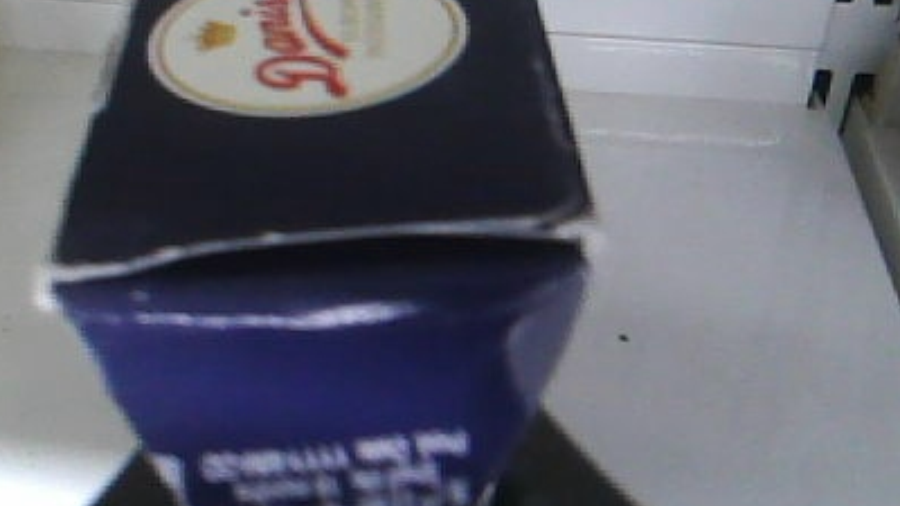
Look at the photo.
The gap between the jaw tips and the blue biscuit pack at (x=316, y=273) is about 6.0 cm.
